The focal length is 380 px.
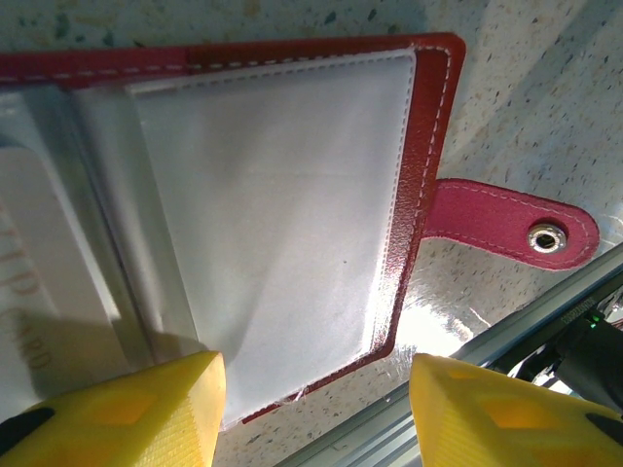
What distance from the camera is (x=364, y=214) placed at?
91 millimetres

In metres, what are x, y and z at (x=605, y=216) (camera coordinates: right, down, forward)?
(0.183, -0.010, 0.232)

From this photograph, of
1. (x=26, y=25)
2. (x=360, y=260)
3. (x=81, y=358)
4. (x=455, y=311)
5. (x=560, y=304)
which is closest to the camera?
(x=26, y=25)

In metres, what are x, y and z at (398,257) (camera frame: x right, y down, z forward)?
(0.025, 0.007, 0.110)

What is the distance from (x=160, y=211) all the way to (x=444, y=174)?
86 millimetres

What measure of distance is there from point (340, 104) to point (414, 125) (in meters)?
0.022

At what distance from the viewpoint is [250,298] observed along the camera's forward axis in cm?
8.5

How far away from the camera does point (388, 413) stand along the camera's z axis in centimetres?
20.1

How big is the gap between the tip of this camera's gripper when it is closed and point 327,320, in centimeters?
1.7

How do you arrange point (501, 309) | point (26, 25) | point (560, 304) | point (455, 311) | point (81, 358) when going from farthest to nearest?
point (560, 304) → point (501, 309) → point (455, 311) → point (81, 358) → point (26, 25)

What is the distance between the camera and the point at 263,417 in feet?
0.429

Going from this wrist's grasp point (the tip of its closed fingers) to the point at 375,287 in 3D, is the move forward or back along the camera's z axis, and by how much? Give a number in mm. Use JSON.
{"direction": "forward", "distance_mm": 18}

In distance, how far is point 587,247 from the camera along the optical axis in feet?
0.335

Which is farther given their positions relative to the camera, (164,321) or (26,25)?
(164,321)

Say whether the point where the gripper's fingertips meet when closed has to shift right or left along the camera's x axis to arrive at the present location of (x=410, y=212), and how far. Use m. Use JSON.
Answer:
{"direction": "right", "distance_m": 0.025}

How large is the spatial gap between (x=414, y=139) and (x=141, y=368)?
78 millimetres

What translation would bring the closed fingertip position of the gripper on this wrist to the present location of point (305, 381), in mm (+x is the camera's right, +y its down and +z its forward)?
(-3, 12, 24)

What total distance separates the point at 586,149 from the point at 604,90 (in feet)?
0.088

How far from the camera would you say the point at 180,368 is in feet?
0.256

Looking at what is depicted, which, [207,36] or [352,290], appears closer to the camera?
[207,36]

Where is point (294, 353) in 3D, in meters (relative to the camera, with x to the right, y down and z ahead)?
(-0.005, 0.034, 0.105)

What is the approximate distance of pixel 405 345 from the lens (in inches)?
6.51

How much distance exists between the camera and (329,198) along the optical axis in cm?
8.2

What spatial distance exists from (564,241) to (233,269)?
0.293 feet

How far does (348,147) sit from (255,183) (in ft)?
0.070

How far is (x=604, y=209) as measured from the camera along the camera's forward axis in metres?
0.223
